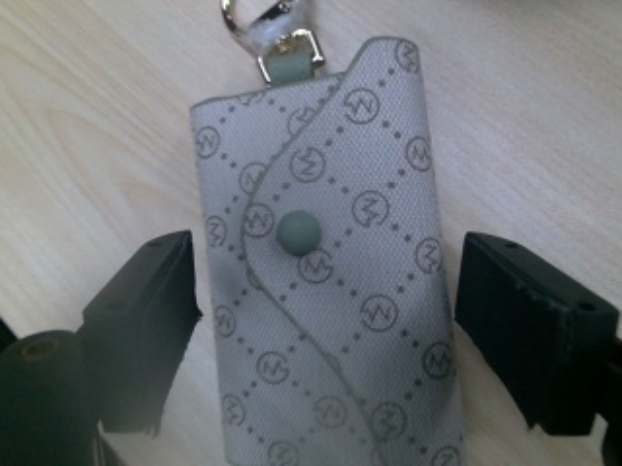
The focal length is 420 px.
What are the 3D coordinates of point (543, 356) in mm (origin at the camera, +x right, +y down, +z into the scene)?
(37, 20, 70)

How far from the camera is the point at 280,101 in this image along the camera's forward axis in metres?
0.11

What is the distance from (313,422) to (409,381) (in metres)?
0.03

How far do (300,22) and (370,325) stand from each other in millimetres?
85

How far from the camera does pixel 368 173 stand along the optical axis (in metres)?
0.10

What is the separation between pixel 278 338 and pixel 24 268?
0.11 meters

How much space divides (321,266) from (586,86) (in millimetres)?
84

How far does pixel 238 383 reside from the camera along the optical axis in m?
0.11

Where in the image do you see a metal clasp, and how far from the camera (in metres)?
(276, 33), 0.118 metres

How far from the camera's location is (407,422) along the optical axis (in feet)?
0.32

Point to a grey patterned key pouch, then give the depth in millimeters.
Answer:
(329, 270), 99 millimeters

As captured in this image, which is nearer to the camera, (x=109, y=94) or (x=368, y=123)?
(x=368, y=123)

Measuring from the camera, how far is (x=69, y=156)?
144 mm

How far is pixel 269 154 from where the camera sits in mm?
106

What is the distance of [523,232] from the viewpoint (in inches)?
4.60

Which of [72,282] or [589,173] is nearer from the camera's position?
[589,173]

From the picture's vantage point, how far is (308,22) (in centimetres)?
12.0

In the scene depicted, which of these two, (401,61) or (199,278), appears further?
(199,278)

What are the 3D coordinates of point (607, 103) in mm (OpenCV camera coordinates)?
(76, -33, 112)
